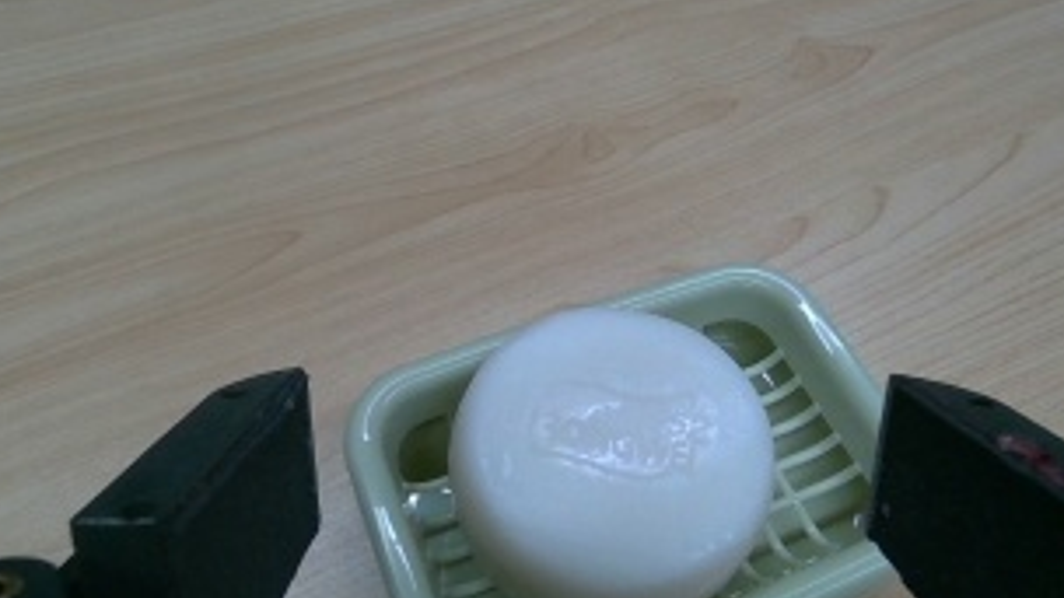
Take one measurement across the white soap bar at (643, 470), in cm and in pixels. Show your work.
True size ≈ 6.2 cm
Endpoints: (449, 470), (771, 470)
Size in pixels = 771 - 449 = 322 px
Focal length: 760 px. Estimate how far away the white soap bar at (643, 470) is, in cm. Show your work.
Depth = focal length · true size / size in pixels = 760 · 6.2 / 322 = 14.6 cm
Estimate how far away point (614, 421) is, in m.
0.149
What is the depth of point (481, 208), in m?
0.245
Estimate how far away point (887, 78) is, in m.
0.286
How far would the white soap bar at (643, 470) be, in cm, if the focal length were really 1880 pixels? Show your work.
Depth = focal length · true size / size in pixels = 1880 · 6.2 / 322 = 36.2 cm
